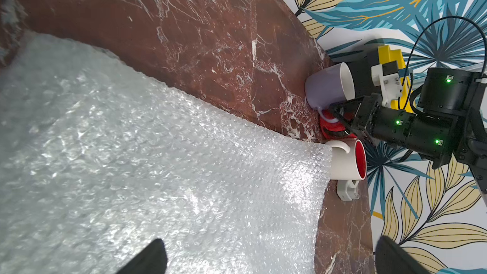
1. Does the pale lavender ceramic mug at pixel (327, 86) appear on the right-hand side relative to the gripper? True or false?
true
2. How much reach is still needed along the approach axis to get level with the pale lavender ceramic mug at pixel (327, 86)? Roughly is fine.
Only counting the approach direction, the pale lavender ceramic mug at pixel (327, 86) is forward of the fingertip plane by 37 cm.
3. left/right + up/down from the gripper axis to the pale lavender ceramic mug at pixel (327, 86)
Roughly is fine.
The sideways and vertical offset from the gripper's axis to the pale lavender ceramic mug at pixel (327, 86) is 12 cm to the right and 4 cm down.
